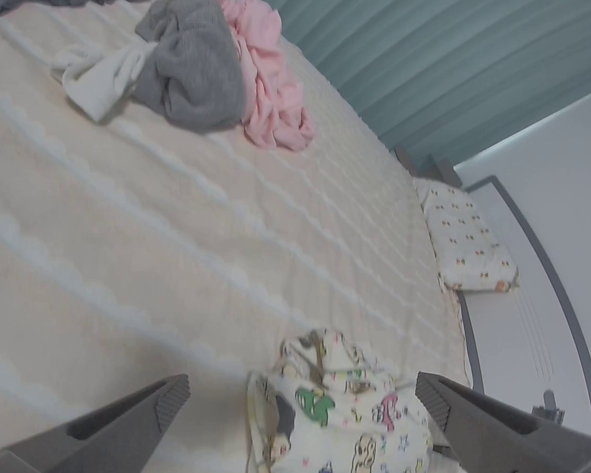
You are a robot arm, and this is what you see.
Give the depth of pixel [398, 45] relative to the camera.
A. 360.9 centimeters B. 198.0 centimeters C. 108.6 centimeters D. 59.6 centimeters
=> C
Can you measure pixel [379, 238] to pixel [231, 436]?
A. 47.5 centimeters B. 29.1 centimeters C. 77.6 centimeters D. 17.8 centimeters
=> A
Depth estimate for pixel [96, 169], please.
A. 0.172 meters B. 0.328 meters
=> A
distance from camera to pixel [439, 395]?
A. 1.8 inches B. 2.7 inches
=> B
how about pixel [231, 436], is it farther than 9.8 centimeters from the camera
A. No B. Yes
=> B
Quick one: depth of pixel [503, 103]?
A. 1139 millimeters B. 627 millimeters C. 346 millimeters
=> A
